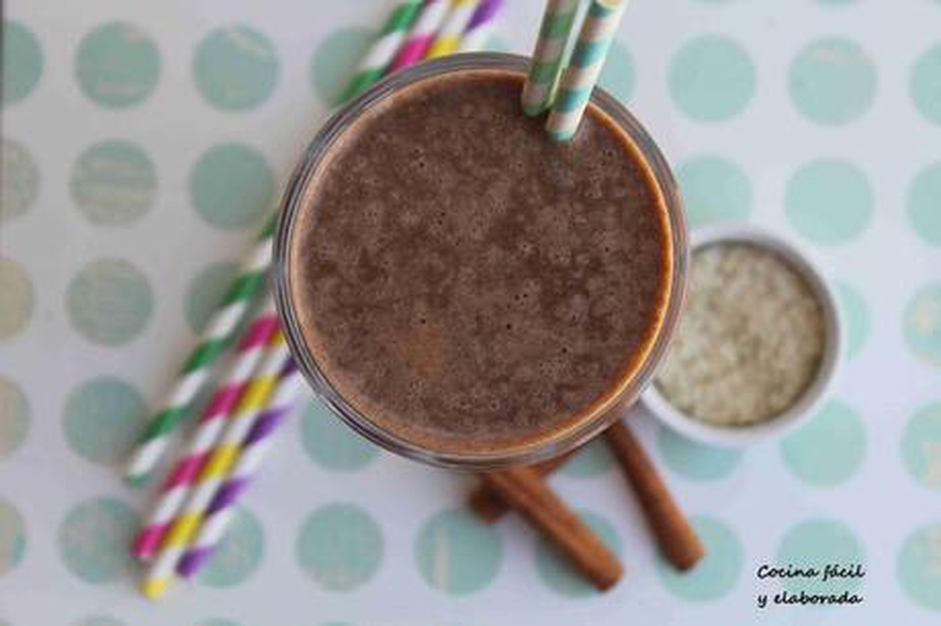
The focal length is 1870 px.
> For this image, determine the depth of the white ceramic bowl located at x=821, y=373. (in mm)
approx. 509mm
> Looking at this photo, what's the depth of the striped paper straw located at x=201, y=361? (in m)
approx. 0.52m
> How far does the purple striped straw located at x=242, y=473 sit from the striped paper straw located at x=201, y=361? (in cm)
approx. 3cm
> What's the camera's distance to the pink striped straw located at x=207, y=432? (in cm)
approx. 52cm
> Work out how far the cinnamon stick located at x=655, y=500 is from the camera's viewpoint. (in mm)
approx. 517mm
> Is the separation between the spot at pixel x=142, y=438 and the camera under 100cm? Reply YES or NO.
YES
